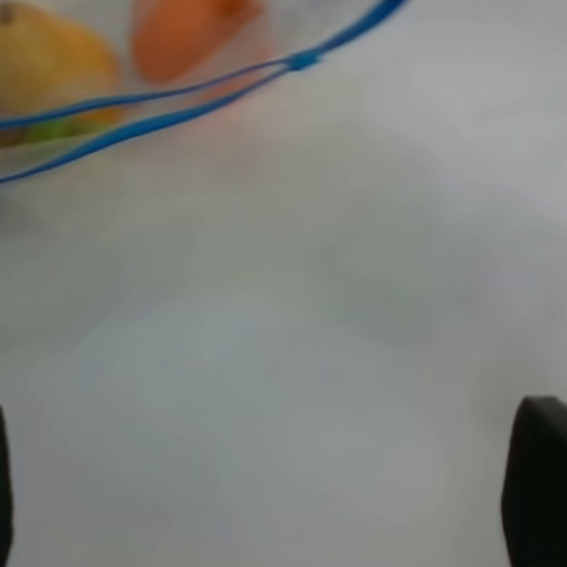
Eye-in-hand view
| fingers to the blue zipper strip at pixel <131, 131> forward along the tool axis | 34.7 cm |
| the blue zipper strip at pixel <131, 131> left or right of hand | left |
